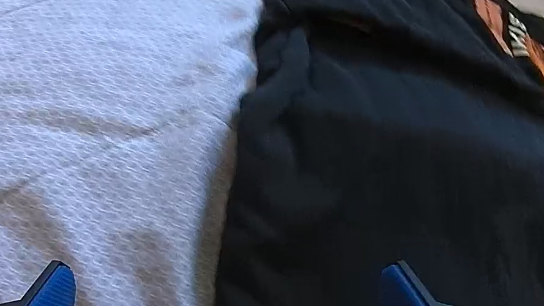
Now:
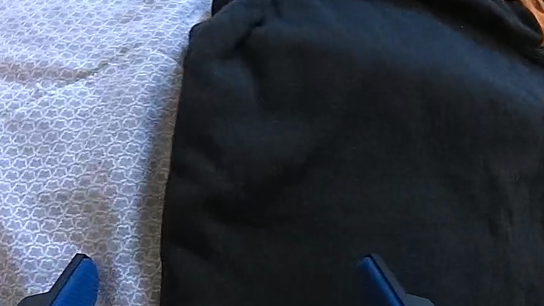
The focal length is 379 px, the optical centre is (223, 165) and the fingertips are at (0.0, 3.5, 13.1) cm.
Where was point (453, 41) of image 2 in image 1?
[463, 104]
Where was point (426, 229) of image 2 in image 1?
[435, 270]
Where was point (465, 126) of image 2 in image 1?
[471, 183]
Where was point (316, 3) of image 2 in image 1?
[346, 74]
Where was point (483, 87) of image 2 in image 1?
[488, 146]
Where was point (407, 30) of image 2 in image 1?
[424, 98]
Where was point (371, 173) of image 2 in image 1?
[389, 224]
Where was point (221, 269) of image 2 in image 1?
[264, 303]
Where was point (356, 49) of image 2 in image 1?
[381, 119]
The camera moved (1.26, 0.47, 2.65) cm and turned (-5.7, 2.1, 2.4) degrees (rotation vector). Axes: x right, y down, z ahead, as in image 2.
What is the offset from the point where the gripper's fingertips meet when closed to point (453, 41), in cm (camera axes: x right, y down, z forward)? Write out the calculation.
Match in image 1: (463, 104)
Lens distortion: too large to triangulate
Depth ≈ 19.0 cm
Right of the camera ≈ 13.9 cm
Down from the camera ≈ -7.5 cm
Offset = (right, down, depth) - fingertips = (13.9, -7.5, 19.0) - (0.0, 3.5, 13.1) = (13.9, -11.0, 5.9) cm
Would closing now pinch that exact spot? no
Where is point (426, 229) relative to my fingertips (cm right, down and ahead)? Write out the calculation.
Match in image 1: (435, 270)
Lens distortion: too large to triangulate
Depth ≈ 14.2 cm
Right of the camera ≈ 8.6 cm
Down from the camera ≈ 2.7 cm
Offset = (right, down, depth) - fingertips = (8.6, 2.7, 14.2) - (0.0, 3.5, 13.1) = (8.6, -0.8, 1.1) cm
Would closing now pinch that exact spot? no
